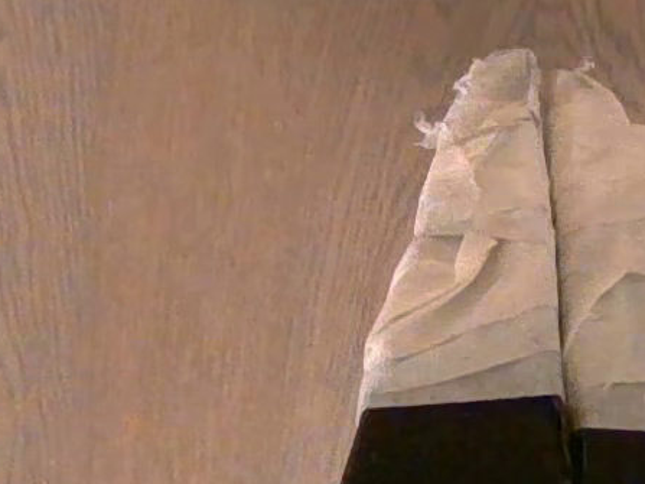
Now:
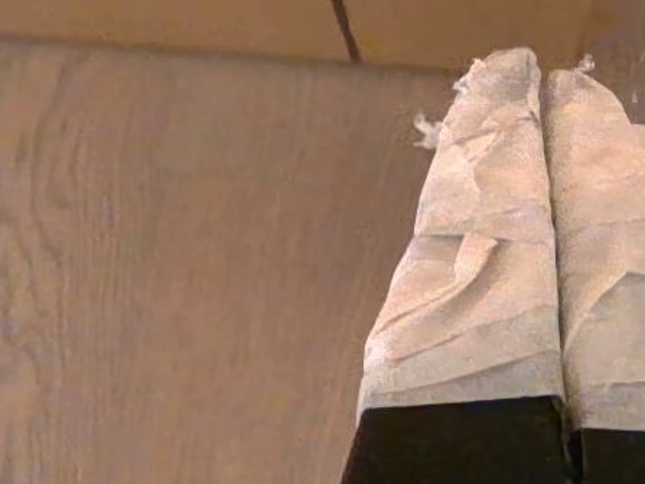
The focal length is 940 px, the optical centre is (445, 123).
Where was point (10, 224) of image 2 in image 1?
out of view
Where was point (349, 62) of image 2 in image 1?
out of view
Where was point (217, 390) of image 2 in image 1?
[199, 237]
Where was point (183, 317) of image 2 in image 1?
[154, 157]
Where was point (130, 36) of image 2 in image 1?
out of view
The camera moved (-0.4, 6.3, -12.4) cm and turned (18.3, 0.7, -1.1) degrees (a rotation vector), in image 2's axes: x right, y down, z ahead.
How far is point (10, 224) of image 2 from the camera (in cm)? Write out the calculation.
In image 1: out of view, so can't triangulate
Depth by eye ~ 70.2 cm
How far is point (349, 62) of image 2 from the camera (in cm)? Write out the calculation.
In image 1: out of view, so can't triangulate
Depth by eye ~ 71.9 cm
